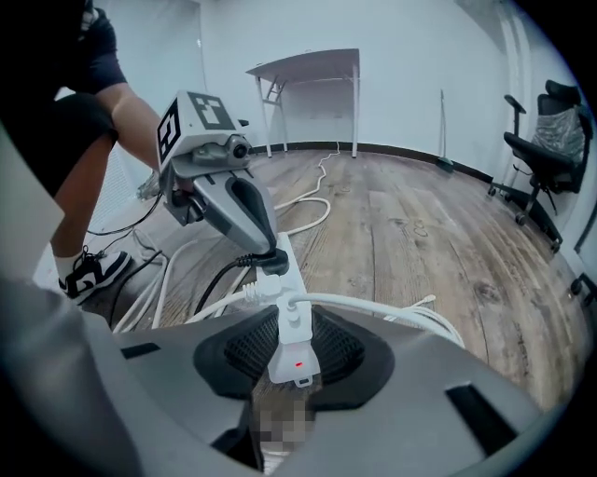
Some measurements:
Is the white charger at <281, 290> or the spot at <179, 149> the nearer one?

the spot at <179, 149>

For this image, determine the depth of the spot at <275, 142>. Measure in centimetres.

156.3 cm

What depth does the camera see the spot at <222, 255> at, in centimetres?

27.1 cm

